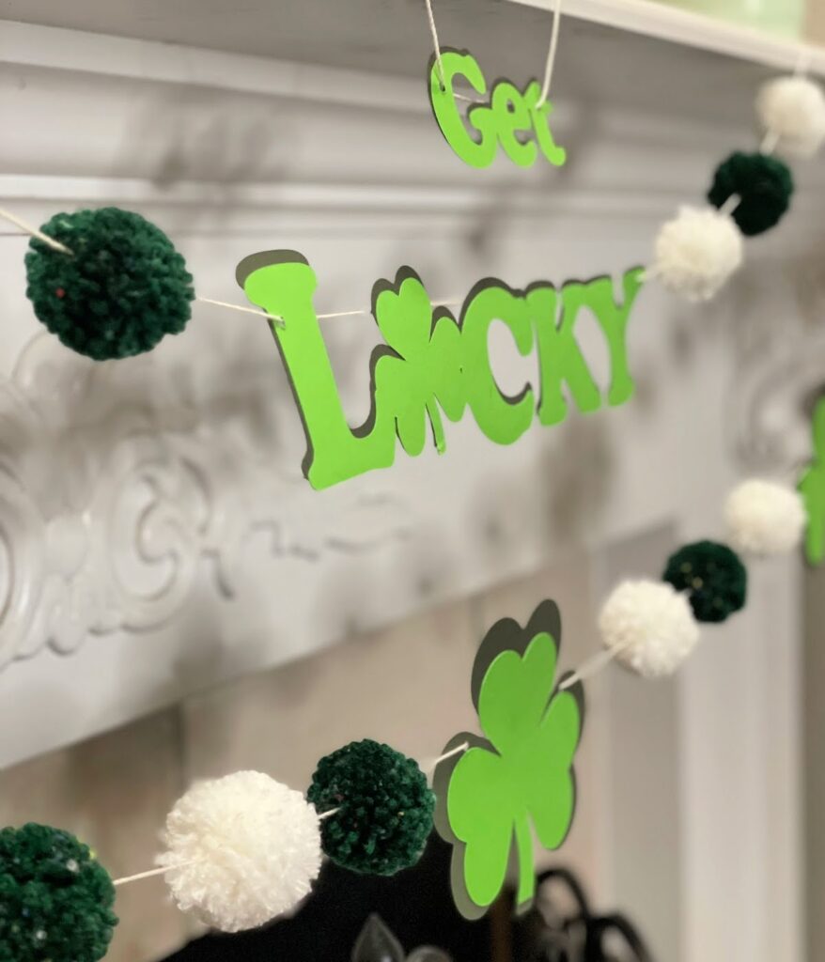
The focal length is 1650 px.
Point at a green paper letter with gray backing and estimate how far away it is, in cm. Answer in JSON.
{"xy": [434, 361], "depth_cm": 72.0}
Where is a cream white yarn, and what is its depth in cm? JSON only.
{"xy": [241, 850], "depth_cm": 65.1}
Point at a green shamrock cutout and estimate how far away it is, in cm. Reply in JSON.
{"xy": [509, 763], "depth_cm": 75.8}
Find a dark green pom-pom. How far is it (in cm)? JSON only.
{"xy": [109, 284], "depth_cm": 62.4}
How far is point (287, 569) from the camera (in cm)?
90.9
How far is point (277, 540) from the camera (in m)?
0.897
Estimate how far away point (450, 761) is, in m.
0.735
